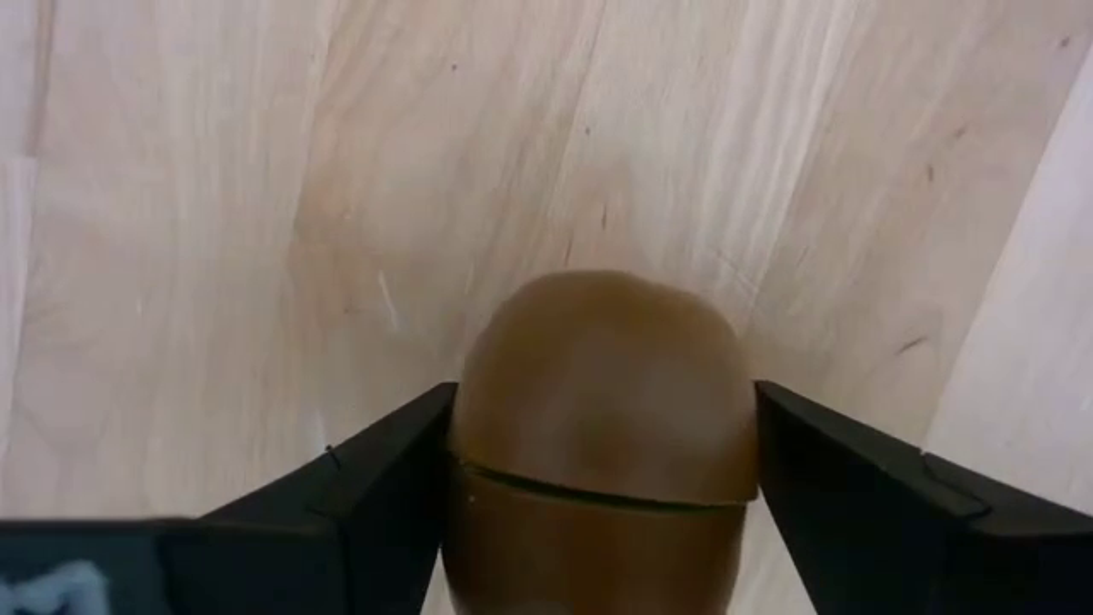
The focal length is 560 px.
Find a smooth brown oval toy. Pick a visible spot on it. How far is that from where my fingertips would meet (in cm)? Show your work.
Where the fingertips would meet: pixel (599, 405), depth ≈ 10.9 cm
Smooth brown oval toy: pixel (602, 441), depth ≈ 7.8 cm
Forward = object depth − fingertip depth = 7.8 − 10.9 = -3.1 cm
Right of the fingertips ≈ -0.3 cm
Down from the fingertips ≈ 0.0 cm
Distance = √(forward² + right² + down²) = √((-3.1)² + (-0.3)² + 0.0²) = 3.1 cm
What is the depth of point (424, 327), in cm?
11.0
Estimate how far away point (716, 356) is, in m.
0.091
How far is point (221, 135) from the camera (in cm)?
10.1
